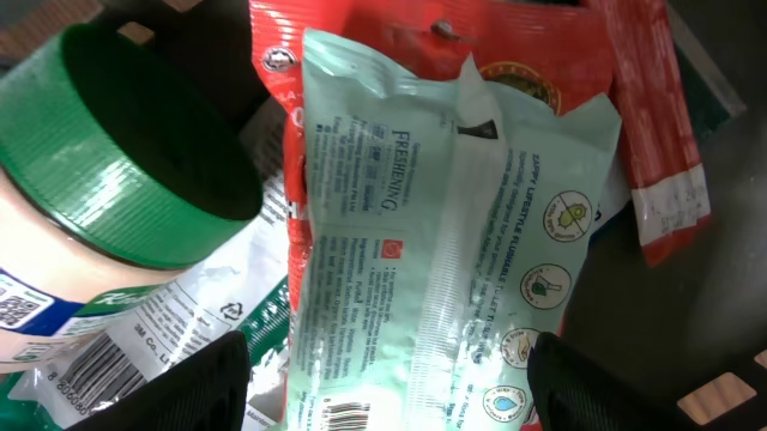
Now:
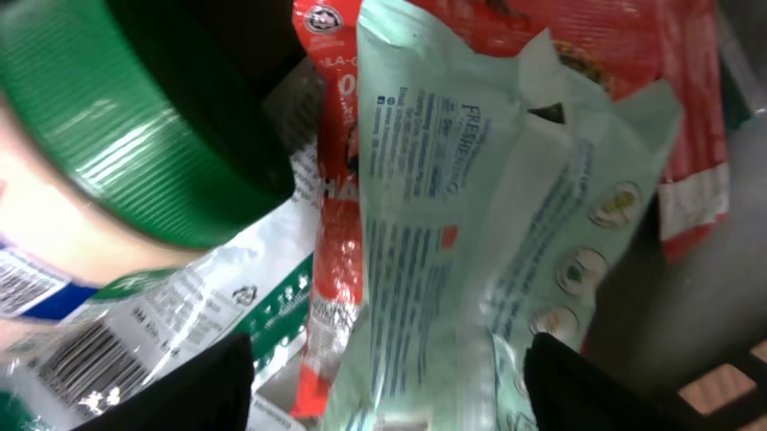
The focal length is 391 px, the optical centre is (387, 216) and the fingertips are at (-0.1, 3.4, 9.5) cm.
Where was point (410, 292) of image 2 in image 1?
[350, 294]
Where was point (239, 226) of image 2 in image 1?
[208, 248]
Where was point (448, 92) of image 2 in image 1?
[384, 119]
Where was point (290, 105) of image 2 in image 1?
[263, 136]
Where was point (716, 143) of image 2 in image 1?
[685, 145]
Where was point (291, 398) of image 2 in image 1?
[280, 408]
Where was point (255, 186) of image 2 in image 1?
[214, 212]
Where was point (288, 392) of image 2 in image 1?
[277, 403]
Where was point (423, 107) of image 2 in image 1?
[355, 134]
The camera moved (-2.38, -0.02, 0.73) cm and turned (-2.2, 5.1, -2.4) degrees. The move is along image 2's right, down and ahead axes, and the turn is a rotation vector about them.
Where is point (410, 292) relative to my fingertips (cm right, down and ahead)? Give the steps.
Same point in image 1: (350, 294)
Lens distortion: small
With the camera's turn undone = (350, 294) rotated by (2.2, -5.1, 2.4) degrees = (312, 277)
Parallax in x = 312 − 410 = -98 px
Pixels from centre = 312 − 387 = -75 px
Depth = (focal length × move right − pixels from centre × move ahead) / parallax = (391 × (-2.38) − (-75) × 0.73) / (-98) = (-930.58 − (-54.75)) / (-98) = -875.83 / (-98) = 8.9 cm
Right of the camera = (x − centre x) × depth / focal length = (410 − 387) × 8.9 / 391 = 0.5 cm
Down from the camera = (y − centre y) × depth / focal length = (292 − 216) × 8.9 / 391 = 1.7 cm
From the fingertips = (right, down, depth) − fingertips = (0.5, 1.7, 8.9) − (-0.1, 3.4, 9.5) = (0.6, -1.7, -0.6) cm
Is that point where the fingertips would close? maybe
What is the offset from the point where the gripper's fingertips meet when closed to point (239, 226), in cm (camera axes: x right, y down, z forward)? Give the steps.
Same point in image 1: (208, 248)
Lens distortion: small
With the camera's turn undone = (208, 248) rotated by (2.2, -5.1, 2.4) degrees = (163, 225)
Parallax in x = 163 − 239 = -76 px
Pixels from centre = 163 − 387 = -224 px
Depth = (focal length × move right − pixels from centre × move ahead) / parallax = (391 × (-2.38) − (-224) × 0.73) / (-76) = (-930.58 − (-163.52)) / (-76) = -767.06 / (-76) = 10.1 cm
Right of the camera = (x − centre x) × depth / focal length = (239 − 387) × 10.1 / 391 = -3.8 cm
Down from the camera = (y − centre y) × depth / focal length = (226 − 216) × 10.1 / 391 = 0.3 cm
From the fingertips = (right, down, depth) − fingertips = (-3.8, 0.3, 10.1) − (-0.1, 3.4, 9.5) = (-3.7, -3.1, 0.6) cm
Is that point where the fingertips would close? no
